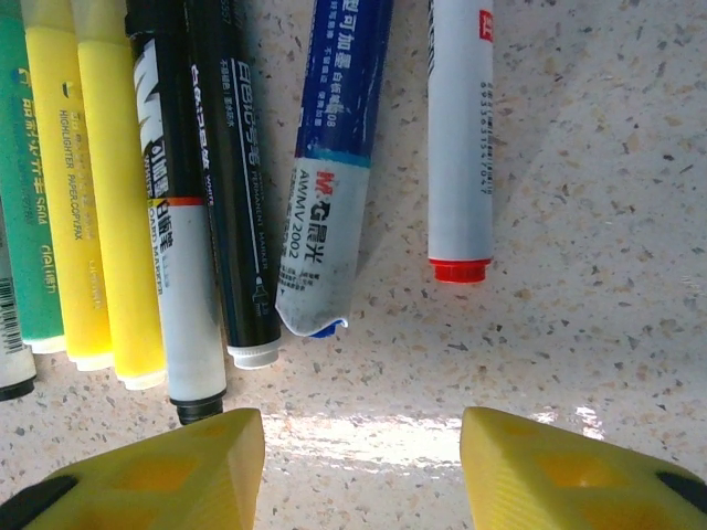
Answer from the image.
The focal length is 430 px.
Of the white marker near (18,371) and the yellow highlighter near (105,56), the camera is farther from the white marker.
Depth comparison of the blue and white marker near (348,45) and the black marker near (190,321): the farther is the black marker.
